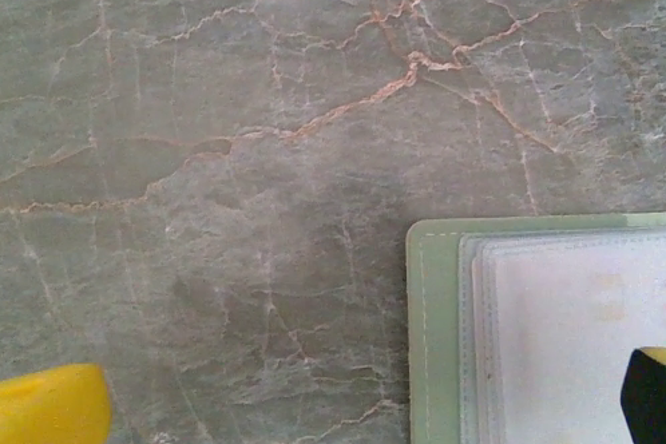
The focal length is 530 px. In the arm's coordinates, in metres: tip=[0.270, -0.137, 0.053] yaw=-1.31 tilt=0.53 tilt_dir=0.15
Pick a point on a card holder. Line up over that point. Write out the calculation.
Card holder: at (578, 355)
Going straight down, the gripper lands at: (355, 327)
Error right in the image ≈ 0.056 m
Error up in the image ≈ -0.008 m
Image right, in the arm's axes = (cos(yaw), sin(yaw)) = (cos(-1.31), sin(-1.31)) = (0.258, -0.966)
Image up, in the arm's axes = (-sin(yaw), cos(yaw)) = (0.966, 0.258)
Move = error right · image right + error up · image up = 0.056 · (0.258, -0.966) + (-0.008) · (0.966, 0.258) = (0.007, -0.056) m
New position = tip + move = (0.270, -0.137) + (0.007, -0.056) = (0.277, -0.193) m
Distance to move = √(0.007² + (-0.056)²) = 0.056 m
Lined up to begin with (within 0.02 m)? 0.056 ≥ 0.02, so no
